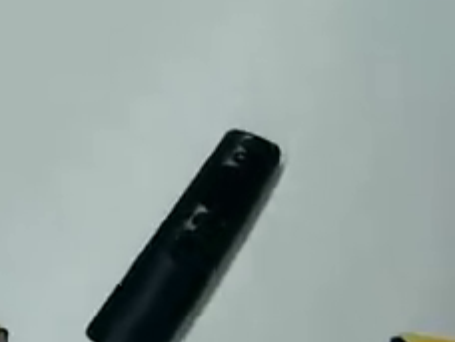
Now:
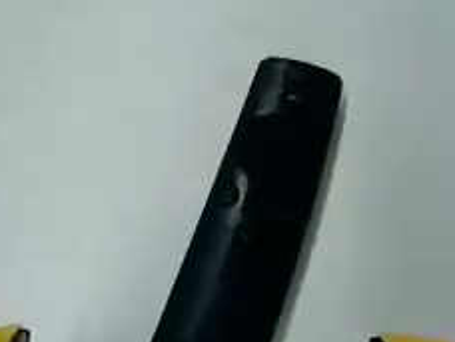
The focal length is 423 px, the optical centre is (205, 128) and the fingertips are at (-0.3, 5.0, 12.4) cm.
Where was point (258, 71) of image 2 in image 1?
[223, 138]
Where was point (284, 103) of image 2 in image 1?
[236, 160]
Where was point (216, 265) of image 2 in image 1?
[170, 250]
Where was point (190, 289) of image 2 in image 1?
[148, 265]
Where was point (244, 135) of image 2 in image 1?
[205, 176]
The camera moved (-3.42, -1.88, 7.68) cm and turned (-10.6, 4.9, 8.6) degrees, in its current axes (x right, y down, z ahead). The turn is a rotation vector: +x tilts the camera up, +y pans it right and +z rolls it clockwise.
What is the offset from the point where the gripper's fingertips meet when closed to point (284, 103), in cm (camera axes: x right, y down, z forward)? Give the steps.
Match in image 1: (236, 160)
Lens distortion: small
With the camera's turn undone = (236, 160) rotated by (10.6, -4.9, -8.6) degrees = (198, 79)
Shift in x = 198 - 284 = -86 px
Pixels from centre = 198 - 205 = -7 px
Depth = (focal length * move right - pixels from centre * move ahead) / shift = (423 * (-3.42) - (-7) * 7.68) / (-86) = (-1446.66 - (-53.76)) / (-86) = -1392.9 / (-86) = 16.2 cm
Right of the camera = (x - centre x) * depth / focal length = (284 - 205) * 16.2 / 423 = 3.0 cm
Down from the camera = (y - centre y) * depth / focal length = (103 - 128) * 16.2 / 423 = -1.0 cm
From the fingertips = (right, down, depth) - fingertips = (3.0, -1.0, 16.2) - (-0.3, 5.0, 12.4) = (3.3, -6.0, 3.8) cm
Would the fingertips close on that exact spot? no
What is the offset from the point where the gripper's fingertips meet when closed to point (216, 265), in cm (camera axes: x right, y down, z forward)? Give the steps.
Match in image 1: (170, 250)
Lens distortion: small
With the camera's turn undone = (170, 250) rotated by (10.6, -4.9, -8.6) degrees = (148, 176)
Shift in y = 176 - 265 = -89 px
Pixels from centre = 176 - 128 = 48 px
Depth = (focal length * move down - pixels from centre * move ahead) / shift = (423 * (-1.88) - 48 * 7.68) / (-89) = (-795.24 - 368.64) / (-89) = -1163.88 / (-89) = 13.1 cm
Right of the camera = (x - centre x) * depth / focal length = (216 - 205) * 13.1 / 423 = 0.3 cm
Down from the camera = (y - centre y) * depth / focal length = (265 - 128) * 13.1 / 423 = 4.2 cm
From the fingertips = (right, down, depth) - fingertips = (0.3, 4.2, 13.1) - (-0.3, 5.0, 12.4) = (0.6, -0.8, 0.7) cm
Would the fingertips close on that exact spot? maybe
